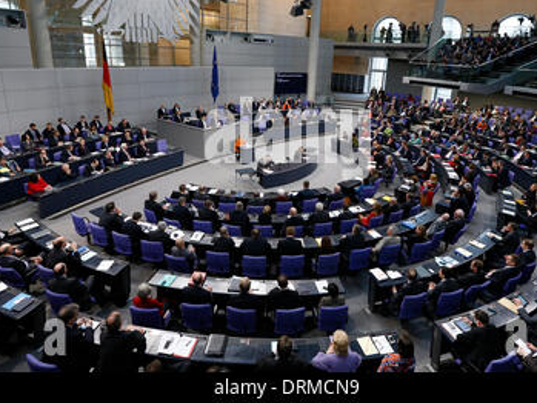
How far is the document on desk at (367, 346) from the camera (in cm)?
441.4
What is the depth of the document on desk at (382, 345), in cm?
443.8
